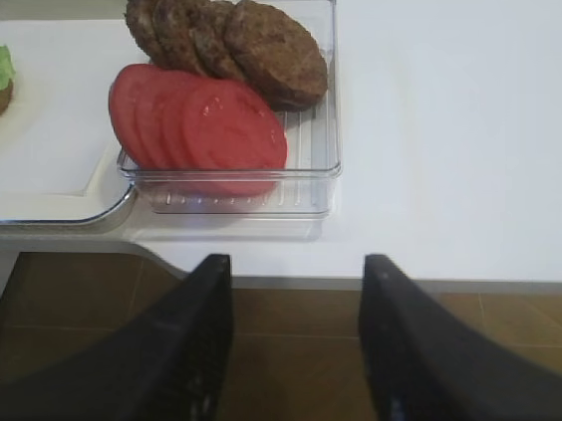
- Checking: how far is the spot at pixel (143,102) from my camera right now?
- The depth is 30.2cm.
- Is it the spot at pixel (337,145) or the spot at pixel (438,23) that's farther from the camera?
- The spot at pixel (438,23) sits farther back.
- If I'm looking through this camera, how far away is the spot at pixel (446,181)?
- Approximately 32.7cm.
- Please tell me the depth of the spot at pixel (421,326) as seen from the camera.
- The spot at pixel (421,326) sits about 8.3cm away.
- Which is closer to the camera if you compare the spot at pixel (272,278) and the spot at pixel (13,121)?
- The spot at pixel (272,278) is in front.
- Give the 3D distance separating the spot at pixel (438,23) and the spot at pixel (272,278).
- About 28.1cm, straight-line.
